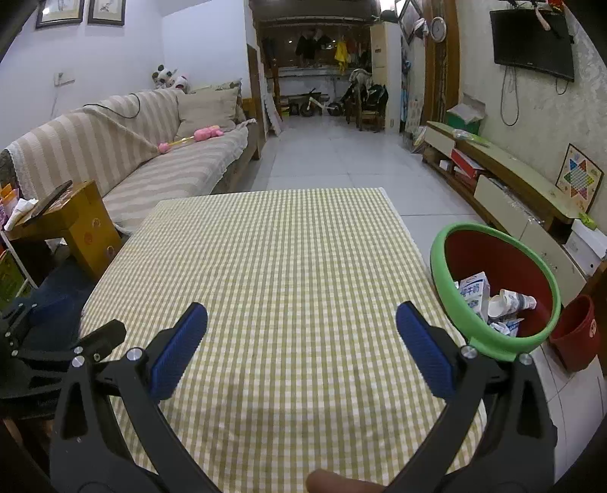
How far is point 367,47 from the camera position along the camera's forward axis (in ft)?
10.511

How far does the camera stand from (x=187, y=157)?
3.401ft

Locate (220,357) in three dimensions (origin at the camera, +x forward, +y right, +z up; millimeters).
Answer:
(213, -86, -125)

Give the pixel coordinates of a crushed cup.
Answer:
[510,303]

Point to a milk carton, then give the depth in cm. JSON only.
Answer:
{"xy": [472, 294], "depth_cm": 29.0}

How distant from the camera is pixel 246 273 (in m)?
0.312

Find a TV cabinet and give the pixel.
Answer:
[511,178]

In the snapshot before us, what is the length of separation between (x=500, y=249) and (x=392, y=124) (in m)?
3.124

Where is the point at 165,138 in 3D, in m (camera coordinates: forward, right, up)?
(1.310, -0.942, 0.693)

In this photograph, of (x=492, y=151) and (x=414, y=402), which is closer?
(x=414, y=402)

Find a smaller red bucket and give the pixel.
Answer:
(576, 334)

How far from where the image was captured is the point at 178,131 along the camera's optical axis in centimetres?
141.3

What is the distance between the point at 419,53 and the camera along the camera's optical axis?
194.5 centimetres

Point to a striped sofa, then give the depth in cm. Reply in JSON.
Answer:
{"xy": [132, 151], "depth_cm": 98.3}

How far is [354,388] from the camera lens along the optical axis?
0.181 m

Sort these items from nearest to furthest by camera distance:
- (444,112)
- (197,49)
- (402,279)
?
1. (402,279)
2. (197,49)
3. (444,112)

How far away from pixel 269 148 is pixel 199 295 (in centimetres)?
233.1

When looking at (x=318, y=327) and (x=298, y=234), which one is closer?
(x=318, y=327)

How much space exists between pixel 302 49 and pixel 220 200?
440.4cm

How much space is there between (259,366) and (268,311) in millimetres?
70

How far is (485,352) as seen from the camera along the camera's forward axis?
180 mm

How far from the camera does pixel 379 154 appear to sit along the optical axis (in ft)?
6.887
